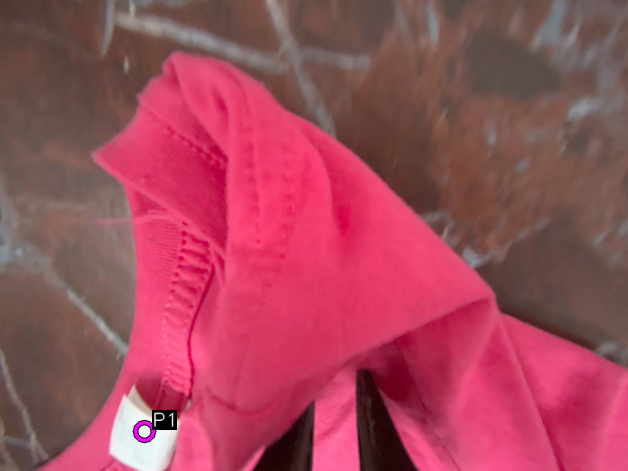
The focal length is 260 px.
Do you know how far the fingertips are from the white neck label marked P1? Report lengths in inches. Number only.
3.0
